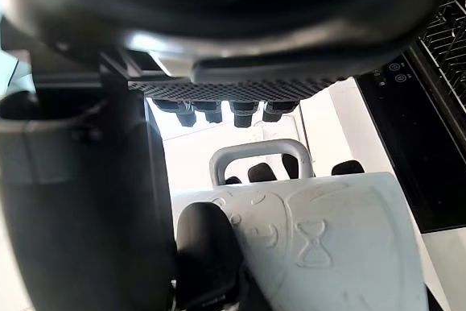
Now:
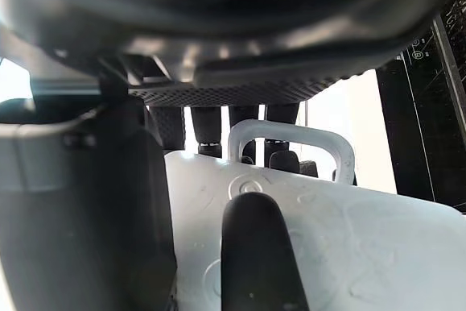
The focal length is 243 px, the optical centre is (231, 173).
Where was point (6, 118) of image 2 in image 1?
on the gripper
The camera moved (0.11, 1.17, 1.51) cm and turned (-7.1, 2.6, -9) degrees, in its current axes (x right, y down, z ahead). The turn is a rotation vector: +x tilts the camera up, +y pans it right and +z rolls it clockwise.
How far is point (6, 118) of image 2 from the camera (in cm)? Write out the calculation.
In image 1: it moves with the camera, so can't triangulate
Depth by eye ≈ 4.2 cm
